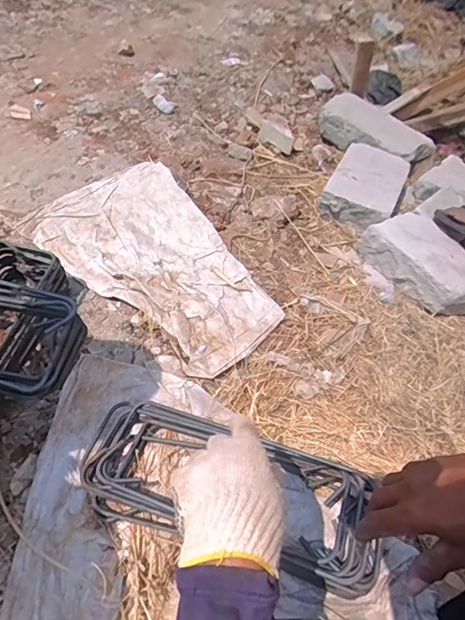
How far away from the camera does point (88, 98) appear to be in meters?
1.556

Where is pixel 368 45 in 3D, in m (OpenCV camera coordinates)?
(0.507, -0.984, 1.533)

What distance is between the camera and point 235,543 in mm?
265

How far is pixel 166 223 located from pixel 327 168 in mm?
696

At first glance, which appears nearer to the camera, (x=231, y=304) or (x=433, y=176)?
(x=231, y=304)

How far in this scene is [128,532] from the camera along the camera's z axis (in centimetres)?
65.5

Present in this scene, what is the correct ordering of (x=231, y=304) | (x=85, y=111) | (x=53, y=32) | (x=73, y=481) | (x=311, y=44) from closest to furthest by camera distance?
(x=73, y=481), (x=231, y=304), (x=85, y=111), (x=53, y=32), (x=311, y=44)

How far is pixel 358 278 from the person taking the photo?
1.086m

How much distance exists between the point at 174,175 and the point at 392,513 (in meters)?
1.092

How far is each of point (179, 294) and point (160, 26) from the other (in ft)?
6.313

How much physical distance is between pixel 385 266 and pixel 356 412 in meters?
0.471

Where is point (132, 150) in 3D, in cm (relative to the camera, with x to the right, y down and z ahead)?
(-33.2, -52.5, 136.2)

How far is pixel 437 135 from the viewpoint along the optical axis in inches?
63.40

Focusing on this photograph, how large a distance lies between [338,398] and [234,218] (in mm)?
591

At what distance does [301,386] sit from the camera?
82.2cm

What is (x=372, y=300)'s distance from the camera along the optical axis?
40.29 inches

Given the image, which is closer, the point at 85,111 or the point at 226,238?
the point at 226,238

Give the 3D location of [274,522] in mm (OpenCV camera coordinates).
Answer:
(30, 148, 288)

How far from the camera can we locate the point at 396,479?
1.274ft

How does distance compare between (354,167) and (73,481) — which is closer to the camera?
(73,481)

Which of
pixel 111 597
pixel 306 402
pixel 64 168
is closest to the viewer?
pixel 111 597

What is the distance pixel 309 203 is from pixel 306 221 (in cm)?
9.3

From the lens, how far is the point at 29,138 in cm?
132.7
